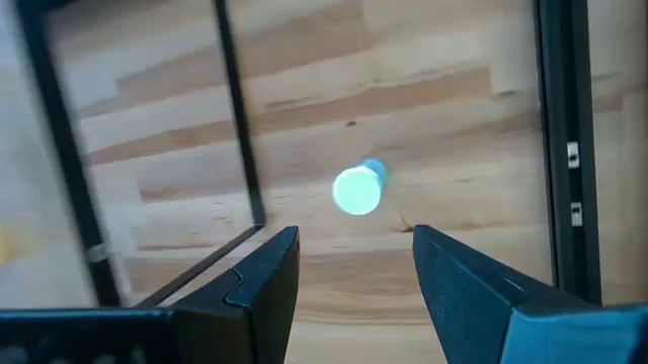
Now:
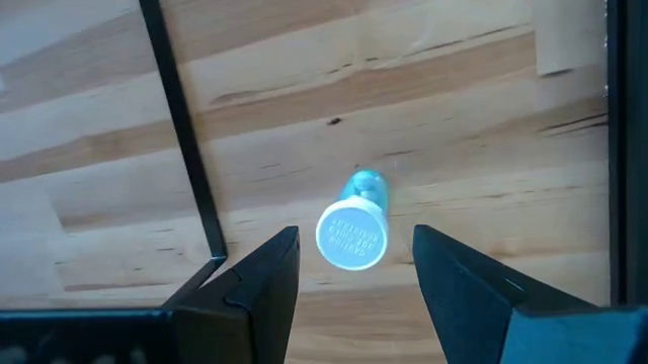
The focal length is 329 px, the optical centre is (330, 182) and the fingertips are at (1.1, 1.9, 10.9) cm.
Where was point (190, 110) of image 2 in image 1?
[246, 113]
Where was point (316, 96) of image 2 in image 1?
[338, 105]
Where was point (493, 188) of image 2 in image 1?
[463, 175]
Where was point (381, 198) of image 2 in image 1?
[381, 180]
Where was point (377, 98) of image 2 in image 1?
[381, 107]
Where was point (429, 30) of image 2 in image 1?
[418, 62]
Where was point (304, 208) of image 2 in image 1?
[326, 187]
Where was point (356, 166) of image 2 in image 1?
[365, 156]
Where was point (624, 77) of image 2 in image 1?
[545, 100]
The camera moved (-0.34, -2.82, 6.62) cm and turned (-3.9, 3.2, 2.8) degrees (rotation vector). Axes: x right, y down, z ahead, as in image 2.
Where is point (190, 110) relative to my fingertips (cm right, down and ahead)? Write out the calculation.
In image 1: (246, 113)
Lens distortion: small
Without the rotation = (246, 113) rotated by (3.9, -3.2, -2.8) degrees = (221, 93)
Shift in x = 221 - 190 = 31 px
Pixels from centre = 221 - 330 = -109 px
Depth = (focal length * move right - pixels from centre * move ahead) / shift = (329 * (-0.34) - (-109) * 6.62) / 31 = (-111.86 - (-721.58)) / 31 = 609.72 / 31 = 19.7 cm
Right of the camera = (x - centre x) * depth / focal length = (190 - 330) * 19.7 / 329 = -8.4 cm
Down from the camera = (y - centre y) * depth / focal length = (110 - 182) * 19.7 / 329 = -4.3 cm
Offset = (right, down, depth) - fingertips = (-8.4, -4.3, 19.7) - (1.1, 1.9, 10.9) = (-9.5, -6.2, 8.8) cm
If I closed now, would that point be between the fingertips? no
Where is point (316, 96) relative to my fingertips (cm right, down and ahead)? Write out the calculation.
In image 1: (338, 105)
Lens distortion: small
Without the rotation = (338, 105) rotated by (3.9, -3.2, -2.8) degrees = (315, 81)
Shift in y = 81 - 96 = -15 px
Pixels from centre = 81 - 182 = -101 px
Depth = (focal length * move down - pixels from centre * move ahead) / shift = (329 * (-2.82) - (-101) * 6.62) / (-15) = (-927.78 - (-668.62)) / (-15) = -259.16 / (-15) = 17.3 cm
Right of the camera = (x - centre x) * depth / focal length = (316 - 330) * 17.3 / 329 = -0.7 cm
Down from the camera = (y - centre y) * depth / focal length = (96 - 182) * 17.3 / 329 = -4.5 cm
Offset = (right, down, depth) - fingertips = (-0.7, -4.5, 17.3) - (1.1, 1.9, 10.9) = (-1.8, -6.4, 6.4) cm
If I closed now, would that point be between the fingertips? no
